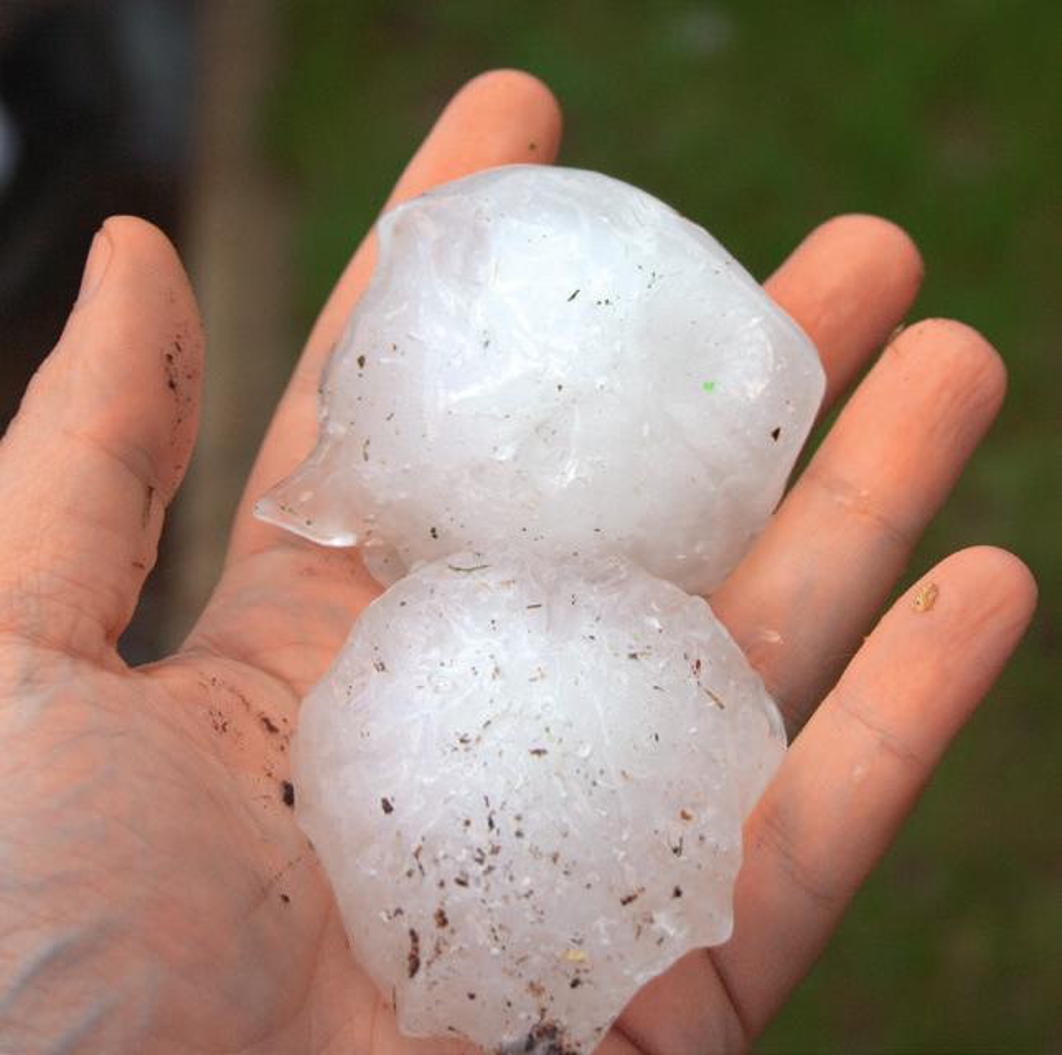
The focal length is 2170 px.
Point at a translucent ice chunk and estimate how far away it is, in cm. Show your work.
Pixel: (556, 388)
Edges: (324, 403), (818, 368)
Apparent size = sqrt((818 - 324)**2 + (403 - 368)**2) = 495 px
Real size ~ 6.0 cm
Distance from the camera = focal length * real size / apparent size = 2170 * 6.0 / 495 = 26.3 cm
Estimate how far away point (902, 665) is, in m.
0.255
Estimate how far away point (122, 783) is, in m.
0.231
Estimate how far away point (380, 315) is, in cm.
26.6
